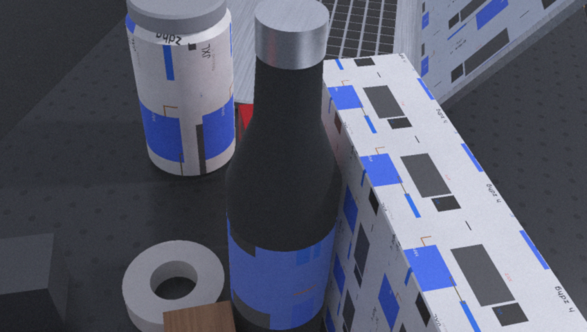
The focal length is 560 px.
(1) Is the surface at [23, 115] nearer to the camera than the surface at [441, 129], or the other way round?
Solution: the surface at [441, 129]
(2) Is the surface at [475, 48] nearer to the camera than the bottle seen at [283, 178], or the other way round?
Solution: the bottle seen at [283, 178]
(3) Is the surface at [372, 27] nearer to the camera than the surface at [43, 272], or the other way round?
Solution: the surface at [43, 272]
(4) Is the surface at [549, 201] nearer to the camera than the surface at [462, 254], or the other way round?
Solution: the surface at [462, 254]
